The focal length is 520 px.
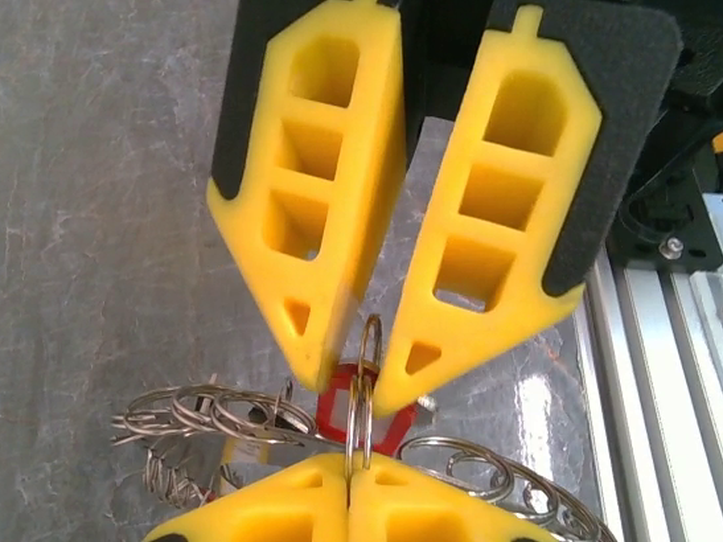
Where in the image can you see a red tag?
[335,394]

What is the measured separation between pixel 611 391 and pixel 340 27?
11.05 inches

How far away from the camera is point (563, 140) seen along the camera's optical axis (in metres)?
0.07

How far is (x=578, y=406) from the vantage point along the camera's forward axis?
0.29 m

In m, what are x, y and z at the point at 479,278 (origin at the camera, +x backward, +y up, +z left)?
(-0.091, -0.001, -0.020)

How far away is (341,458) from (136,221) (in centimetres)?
29.9

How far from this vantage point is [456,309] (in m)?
0.08

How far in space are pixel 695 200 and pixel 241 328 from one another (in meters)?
0.32

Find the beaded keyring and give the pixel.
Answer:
(513, 477)

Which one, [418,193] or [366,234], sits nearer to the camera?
[366,234]

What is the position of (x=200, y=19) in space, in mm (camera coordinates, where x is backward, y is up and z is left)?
(-473, 230, 147)

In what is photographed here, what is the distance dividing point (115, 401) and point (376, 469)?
0.770 feet

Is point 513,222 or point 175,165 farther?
point 175,165

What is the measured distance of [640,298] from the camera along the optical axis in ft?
1.08

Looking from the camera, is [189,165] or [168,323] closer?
[168,323]

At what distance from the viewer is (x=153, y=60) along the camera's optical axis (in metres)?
0.44

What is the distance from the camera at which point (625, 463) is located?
0.896 ft

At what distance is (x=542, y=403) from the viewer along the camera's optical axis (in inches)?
11.26

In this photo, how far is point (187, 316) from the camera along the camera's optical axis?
11.91 inches
